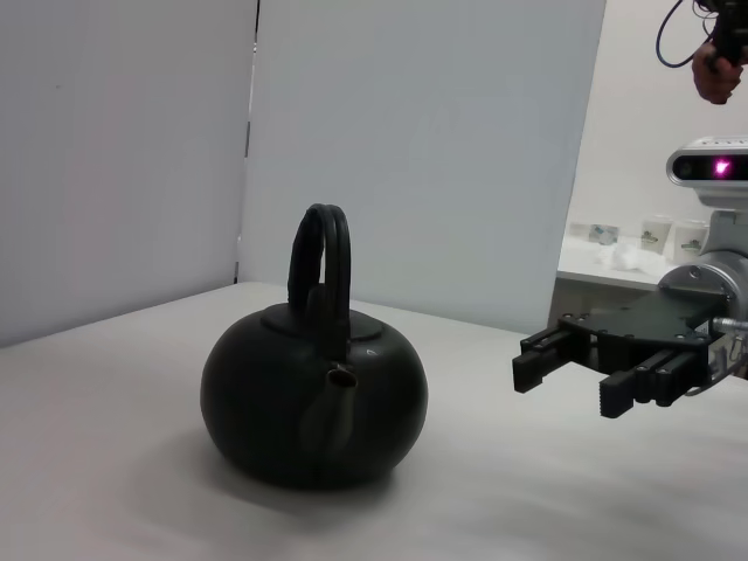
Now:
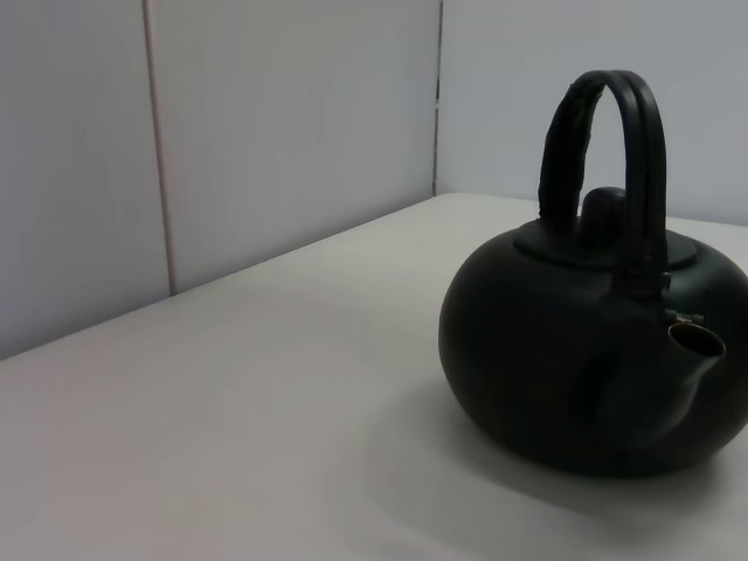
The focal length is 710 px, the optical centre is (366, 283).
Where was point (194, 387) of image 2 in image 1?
out of view
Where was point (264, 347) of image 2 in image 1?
[57, 401]
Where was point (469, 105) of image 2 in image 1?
[269, 209]
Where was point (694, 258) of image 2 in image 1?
[379, 334]
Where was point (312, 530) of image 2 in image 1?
[82, 528]
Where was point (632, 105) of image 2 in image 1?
[333, 230]
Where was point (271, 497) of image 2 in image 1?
[50, 508]
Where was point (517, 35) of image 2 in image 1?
[309, 157]
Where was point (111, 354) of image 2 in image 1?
out of view
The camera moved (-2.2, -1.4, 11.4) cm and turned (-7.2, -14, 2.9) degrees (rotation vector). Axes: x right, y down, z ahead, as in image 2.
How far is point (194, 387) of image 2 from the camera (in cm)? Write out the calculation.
In image 1: out of view, so can't triangulate
Depth ≈ 36.6 cm
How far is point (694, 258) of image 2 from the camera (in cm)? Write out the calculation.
In image 1: (379, 334)
Lens distortion: small
Corrected for the turn = (379, 334) rotated by (7.2, 14, -2.9) degrees = (557, 239)
Parallax in x = 557 − 694 = -137 px
Pixels from centre = 557 − 366 = 191 px
Depth = (focal length × move right − pixels from centre × move ahead) ÷ parallax = (710 × (-2.2) − 191 × 11.4) ÷ (-137) = (-1562 − 2177.4) ÷ (-137) = -3739.4 ÷ (-137) = 27.3 cm
